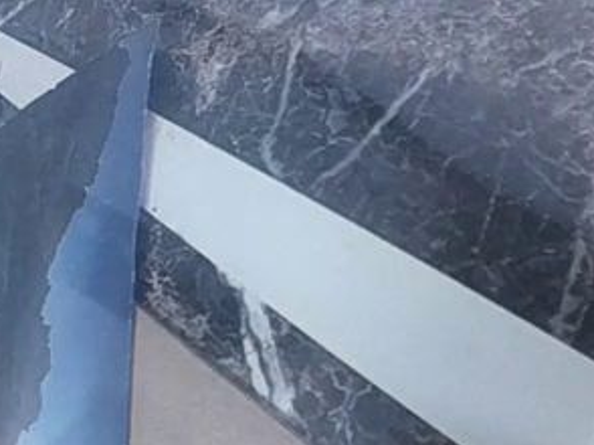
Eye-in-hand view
Q1. In terms of distance from the camera, by what margin does point (x=376, y=318) exceed point (x=540, y=407)? Tell me briefly.
A1. The depth gap between point (x=540, y=407) and the farther point (x=376, y=318) is 27 millimeters.

Q2. Between point (x=136, y=146) and point (x=316, y=316), which is at greater depth? Tell me briefly.
A2. Between point (x=136, y=146) and point (x=316, y=316), the object deeper in the scene is point (x=136, y=146).

Q3. Range to point (x=590, y=108)? Tell me briefly.
A3. The distance between the lens and point (x=590, y=108) is 113 millimeters.

Q4. depth of point (x=231, y=401)
Tell me briefly.
A4. From where the picture was taken, point (x=231, y=401) is about 155 millimeters away.

Q5. Guess how far point (x=192, y=110) is from the lens. Tell me briefly.
A5. From where the picture was taken, point (x=192, y=110) is about 193 millimeters away.

Q6. How far is point (x=192, y=110) from point (x=540, y=407)? Tell me briefly.
A6. From point (x=192, y=110) to point (x=540, y=407) it is 127 millimeters.

